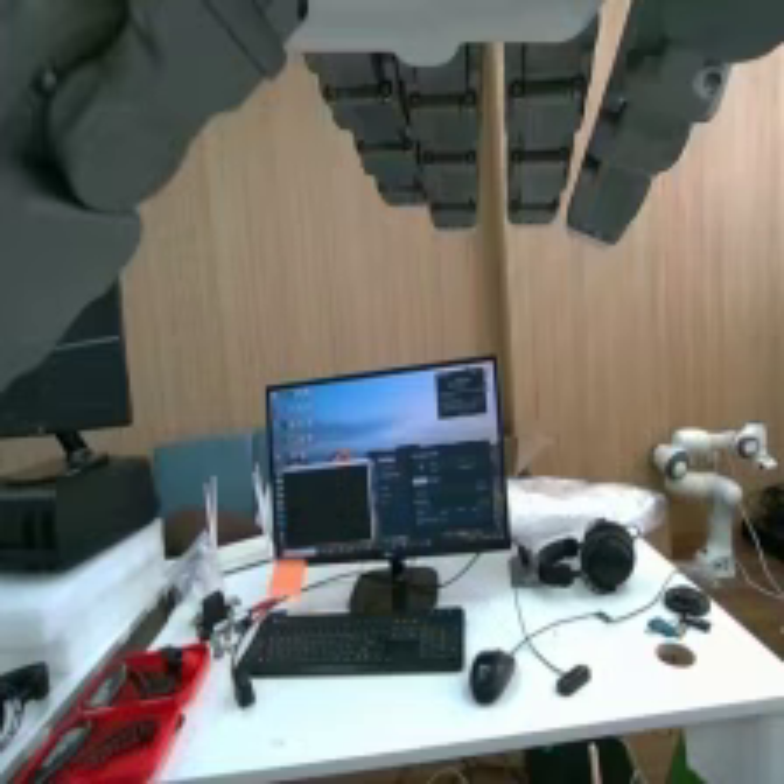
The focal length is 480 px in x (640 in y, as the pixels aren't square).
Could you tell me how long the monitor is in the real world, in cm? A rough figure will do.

53 cm or so.

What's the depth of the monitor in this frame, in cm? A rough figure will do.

108 cm from the camera.

